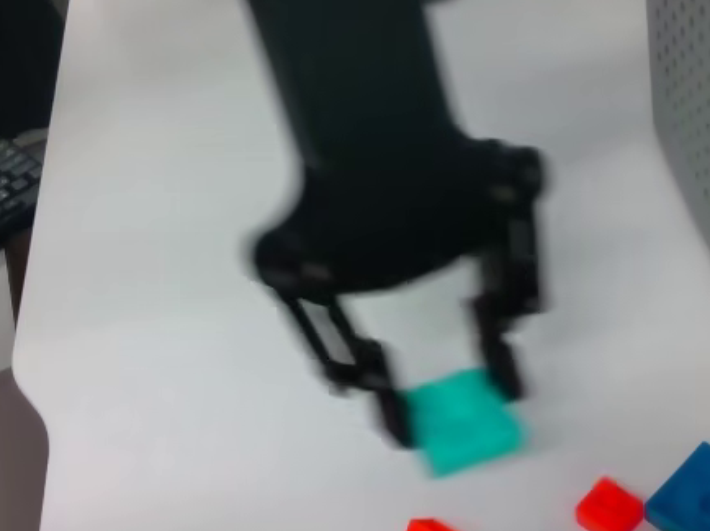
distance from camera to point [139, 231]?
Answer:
49.7 centimetres.
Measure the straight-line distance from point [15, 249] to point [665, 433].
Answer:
64.7 centimetres.
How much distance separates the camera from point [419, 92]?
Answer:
28.5 centimetres.
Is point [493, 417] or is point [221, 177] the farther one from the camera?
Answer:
Point [221, 177].
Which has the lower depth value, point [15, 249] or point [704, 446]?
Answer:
Point [704, 446].
